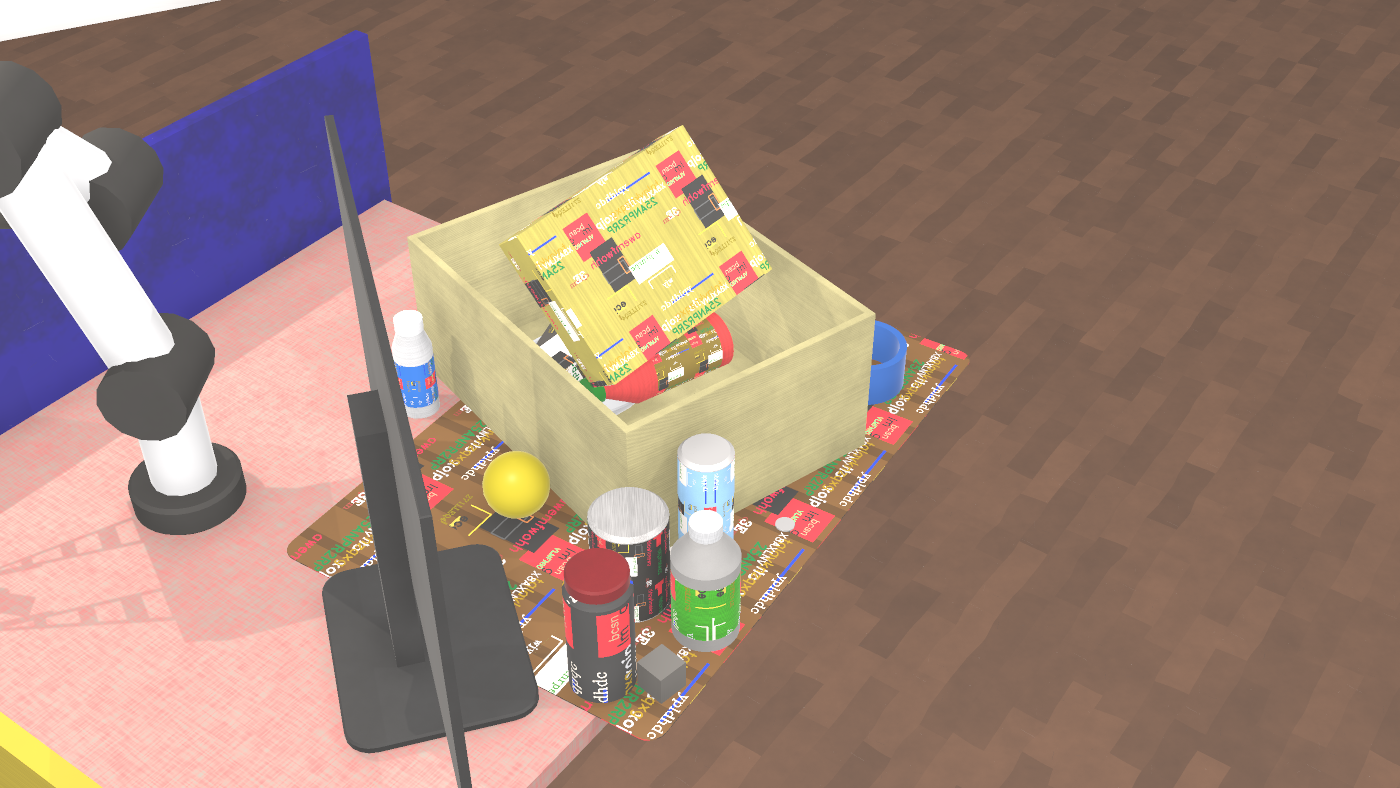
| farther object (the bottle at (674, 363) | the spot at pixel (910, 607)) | the spot at pixel (910, 607) |
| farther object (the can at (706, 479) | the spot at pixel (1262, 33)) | the spot at pixel (1262, 33) |
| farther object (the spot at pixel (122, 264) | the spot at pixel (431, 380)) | the spot at pixel (431, 380) |
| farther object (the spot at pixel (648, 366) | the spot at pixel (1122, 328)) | the spot at pixel (1122, 328) |
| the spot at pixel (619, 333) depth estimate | 1.53 m |
